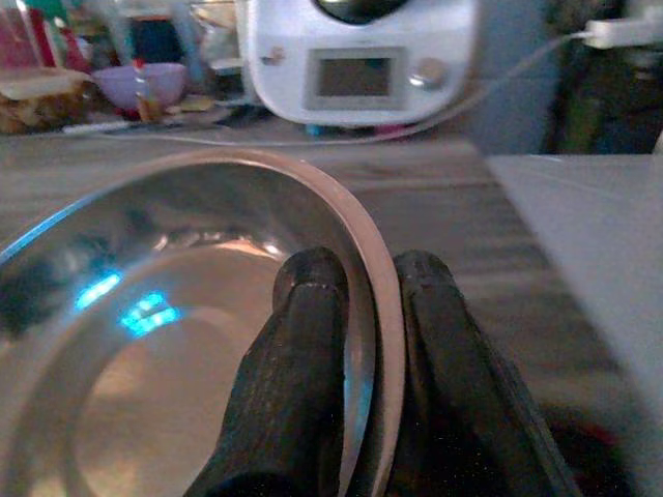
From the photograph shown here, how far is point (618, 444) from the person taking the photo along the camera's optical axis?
0.500 ft

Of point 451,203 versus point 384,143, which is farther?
point 384,143

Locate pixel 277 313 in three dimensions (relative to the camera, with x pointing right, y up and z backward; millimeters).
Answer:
(-10, -13, -74)

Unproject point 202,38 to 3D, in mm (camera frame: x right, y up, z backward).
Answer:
(-215, 332, -691)

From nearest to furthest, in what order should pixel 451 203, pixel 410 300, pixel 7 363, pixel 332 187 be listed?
pixel 410 300 < pixel 332 187 < pixel 7 363 < pixel 451 203

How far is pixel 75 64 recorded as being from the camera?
0.70 metres

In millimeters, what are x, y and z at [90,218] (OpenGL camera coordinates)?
(-92, 8, -159)

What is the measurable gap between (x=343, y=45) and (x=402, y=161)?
17.6 cm

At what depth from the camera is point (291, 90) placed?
497mm

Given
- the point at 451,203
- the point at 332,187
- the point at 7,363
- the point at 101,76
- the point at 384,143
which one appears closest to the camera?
the point at 332,187

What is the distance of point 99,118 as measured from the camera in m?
0.60

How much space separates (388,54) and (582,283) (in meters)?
0.35

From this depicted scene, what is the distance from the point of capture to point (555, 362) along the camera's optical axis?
180mm

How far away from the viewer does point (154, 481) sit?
11.4cm

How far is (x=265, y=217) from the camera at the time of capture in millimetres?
144

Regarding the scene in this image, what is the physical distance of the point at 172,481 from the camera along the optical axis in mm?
113

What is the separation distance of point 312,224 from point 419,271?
0.149ft

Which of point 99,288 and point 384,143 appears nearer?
point 99,288

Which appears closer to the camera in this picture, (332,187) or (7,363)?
(332,187)

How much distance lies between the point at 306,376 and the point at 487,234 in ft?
0.80

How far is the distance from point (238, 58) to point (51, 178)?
1.128 ft

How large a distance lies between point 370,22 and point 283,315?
19.32 inches

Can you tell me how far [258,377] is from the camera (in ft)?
0.20
